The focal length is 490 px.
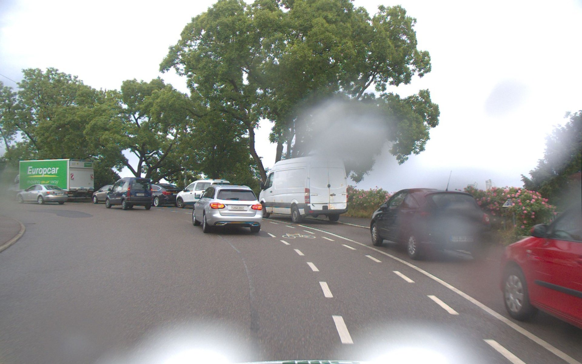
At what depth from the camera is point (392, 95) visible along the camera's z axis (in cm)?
3010

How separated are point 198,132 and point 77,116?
10.4 meters

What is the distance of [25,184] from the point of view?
4255cm

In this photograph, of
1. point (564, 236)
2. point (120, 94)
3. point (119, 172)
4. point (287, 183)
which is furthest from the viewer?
point (119, 172)

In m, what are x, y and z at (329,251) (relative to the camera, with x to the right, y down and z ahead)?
(0.77, 1.55, 11.02)

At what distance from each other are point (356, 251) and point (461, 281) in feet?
12.1

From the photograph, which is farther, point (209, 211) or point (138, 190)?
point (138, 190)

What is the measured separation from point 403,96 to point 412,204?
2121 cm

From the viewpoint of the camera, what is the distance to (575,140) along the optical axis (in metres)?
21.8

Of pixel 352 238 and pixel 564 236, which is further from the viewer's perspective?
pixel 352 238

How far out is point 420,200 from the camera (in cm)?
1067

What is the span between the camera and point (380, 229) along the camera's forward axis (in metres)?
12.5

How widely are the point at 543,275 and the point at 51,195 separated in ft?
119

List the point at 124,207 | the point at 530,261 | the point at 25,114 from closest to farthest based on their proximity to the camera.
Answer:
the point at 530,261, the point at 124,207, the point at 25,114

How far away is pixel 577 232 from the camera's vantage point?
202 inches

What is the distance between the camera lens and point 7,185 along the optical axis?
49.3 meters

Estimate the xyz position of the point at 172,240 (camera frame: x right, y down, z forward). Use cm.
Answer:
(-332, 157, 1320)

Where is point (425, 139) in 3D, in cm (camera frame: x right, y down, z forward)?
(718, -209, 2701)

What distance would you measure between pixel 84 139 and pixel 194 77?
64.6 ft

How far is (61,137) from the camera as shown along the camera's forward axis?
4273 cm

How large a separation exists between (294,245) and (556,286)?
7.54 meters

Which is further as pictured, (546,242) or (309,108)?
(309,108)

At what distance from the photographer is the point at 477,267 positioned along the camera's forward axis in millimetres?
9287
